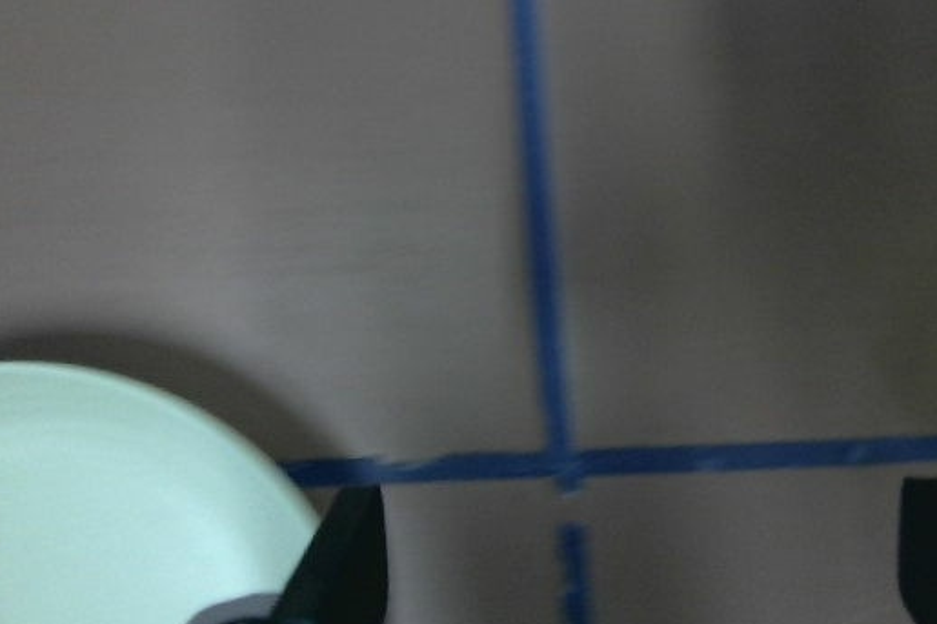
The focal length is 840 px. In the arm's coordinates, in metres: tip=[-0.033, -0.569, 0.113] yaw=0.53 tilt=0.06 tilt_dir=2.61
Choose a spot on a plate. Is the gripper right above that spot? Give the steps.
Plate: pixel (135, 517)
Where the gripper would land: (621, 349)
Offset right in the picture ≈ -0.160 m
Offset up in the picture ≈ -0.048 m
Picture right, in the arm's axes = (cos(yaw), sin(yaw)) = (cos(0.53), sin(0.53)) = (0.863, 0.506)
Picture up, in the arm's axes = (-sin(yaw), cos(yaw)) = (-0.506, 0.863)
Move = offset right · picture right + offset up · picture up = -0.160 · (0.863, 0.506) + (-0.048) · (-0.506, 0.863) = (-0.114, -0.122) m
New position = tip + move = (-0.033, -0.569) + (-0.114, -0.122) = (-0.147, -0.691) m
Distance to move = √((-0.114)² + (-0.122)²) = 0.167 m
Lined up (within 0.02 m)? 0.167 ≥ 0.02, so no
